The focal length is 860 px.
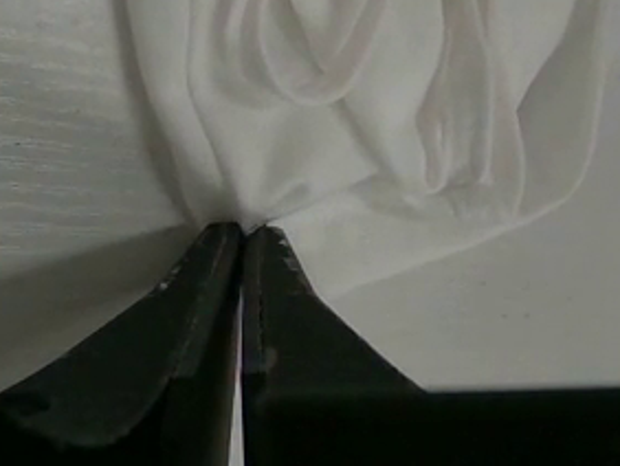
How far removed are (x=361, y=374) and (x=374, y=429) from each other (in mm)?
51

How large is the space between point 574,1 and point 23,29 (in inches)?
5.45

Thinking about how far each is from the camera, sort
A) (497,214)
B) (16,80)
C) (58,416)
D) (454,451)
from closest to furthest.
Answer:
1. (454,451)
2. (58,416)
3. (16,80)
4. (497,214)

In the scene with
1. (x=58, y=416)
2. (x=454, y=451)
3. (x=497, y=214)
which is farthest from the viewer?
(x=497, y=214)

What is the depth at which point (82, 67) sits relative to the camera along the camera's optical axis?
12.6cm

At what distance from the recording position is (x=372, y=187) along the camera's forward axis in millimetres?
173

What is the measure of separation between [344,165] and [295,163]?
12 mm

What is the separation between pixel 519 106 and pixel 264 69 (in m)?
0.080

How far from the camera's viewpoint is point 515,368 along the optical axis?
0.753ft

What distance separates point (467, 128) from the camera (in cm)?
18.5

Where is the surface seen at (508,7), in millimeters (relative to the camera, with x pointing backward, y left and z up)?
(-187, -44, 50)

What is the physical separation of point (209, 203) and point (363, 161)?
1.42 inches

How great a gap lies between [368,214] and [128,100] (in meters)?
0.061

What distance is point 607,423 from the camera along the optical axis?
0.035 metres

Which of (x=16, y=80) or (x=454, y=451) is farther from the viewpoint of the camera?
(x=16, y=80)

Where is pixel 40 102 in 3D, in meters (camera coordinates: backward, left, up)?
(-0.123, 0.040, 0.019)

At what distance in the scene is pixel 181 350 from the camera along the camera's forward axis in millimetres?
92

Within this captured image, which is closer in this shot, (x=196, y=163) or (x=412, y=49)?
(x=196, y=163)

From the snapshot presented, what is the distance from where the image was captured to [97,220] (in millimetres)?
135

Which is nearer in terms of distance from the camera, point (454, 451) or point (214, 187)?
point (454, 451)

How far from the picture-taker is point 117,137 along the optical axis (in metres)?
0.133

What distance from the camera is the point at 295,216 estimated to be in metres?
0.161

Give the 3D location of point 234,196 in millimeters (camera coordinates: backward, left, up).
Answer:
(-148, 13, 6)
